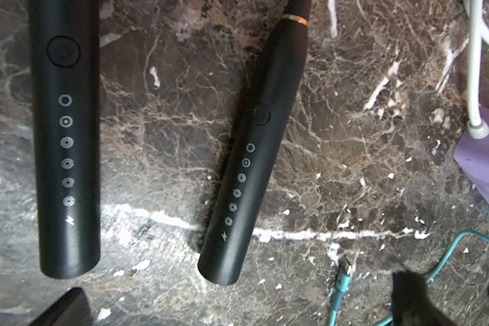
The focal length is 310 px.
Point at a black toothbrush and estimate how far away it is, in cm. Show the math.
Position in the image: (261, 126)
Edge pixels: (258, 62), (301, 76)
Span in the image = √((301 − 258)² + (76 − 62)²) = 45 px
Real span ≈ 2.2 cm
Depth = focal length × real span ÷ span in the image = 310 × 2.2 ÷ 45 = 15.2 cm
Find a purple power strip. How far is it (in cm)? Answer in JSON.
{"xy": [486, 157], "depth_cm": 24.6}
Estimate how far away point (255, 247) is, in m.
0.201
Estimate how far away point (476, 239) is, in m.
0.322
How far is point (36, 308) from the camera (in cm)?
15.2
